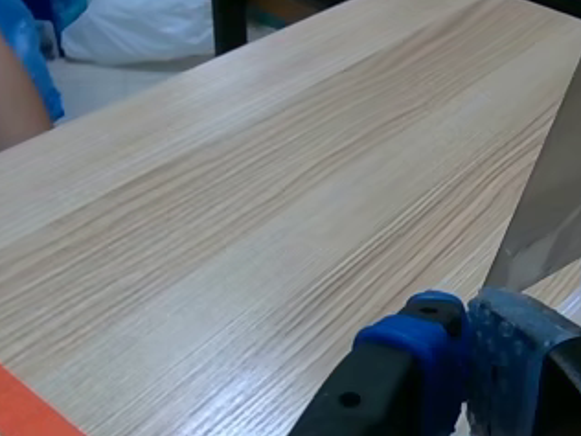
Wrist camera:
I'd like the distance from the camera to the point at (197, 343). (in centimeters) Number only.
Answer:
32.4
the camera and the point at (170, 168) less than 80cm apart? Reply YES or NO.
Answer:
YES
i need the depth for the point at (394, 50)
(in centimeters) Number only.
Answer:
55.0
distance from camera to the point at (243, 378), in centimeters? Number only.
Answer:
30.8
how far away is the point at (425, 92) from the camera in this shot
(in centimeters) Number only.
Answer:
50.1
